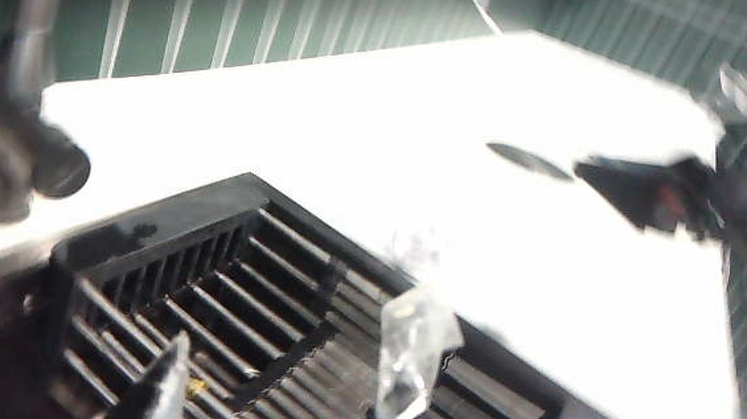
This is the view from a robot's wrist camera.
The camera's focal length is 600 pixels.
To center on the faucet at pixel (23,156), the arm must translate left.
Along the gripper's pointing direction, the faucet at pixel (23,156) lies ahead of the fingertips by 239 millimeters.
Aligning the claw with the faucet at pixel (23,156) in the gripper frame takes 177 millimeters to the left and 105 millimeters down.
